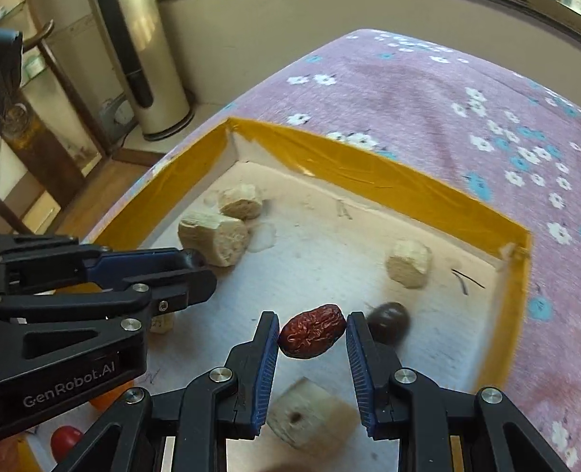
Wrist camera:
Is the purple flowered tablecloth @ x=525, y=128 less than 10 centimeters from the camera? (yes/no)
No.
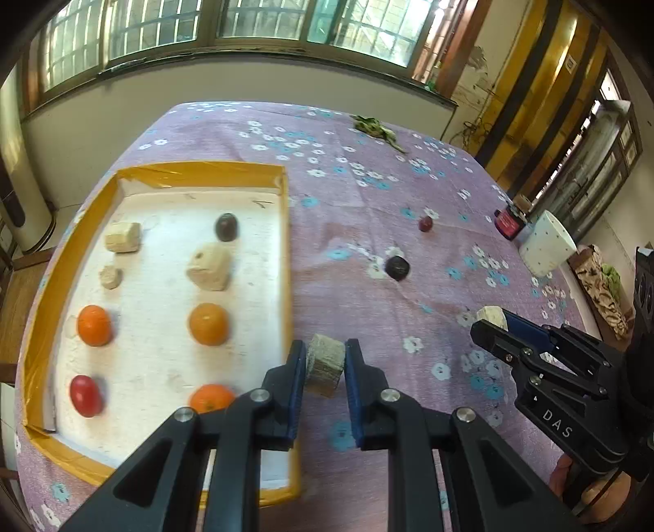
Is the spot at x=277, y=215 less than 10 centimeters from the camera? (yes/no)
No.
